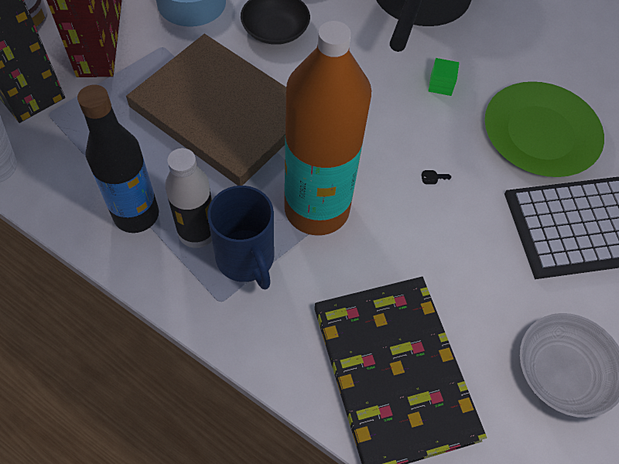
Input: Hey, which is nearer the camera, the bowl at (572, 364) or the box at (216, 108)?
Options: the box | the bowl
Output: the bowl
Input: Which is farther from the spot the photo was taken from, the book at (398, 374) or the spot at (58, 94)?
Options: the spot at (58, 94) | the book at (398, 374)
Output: the spot at (58, 94)
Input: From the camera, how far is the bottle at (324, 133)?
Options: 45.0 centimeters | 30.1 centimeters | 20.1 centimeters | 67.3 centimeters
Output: 67.3 centimeters
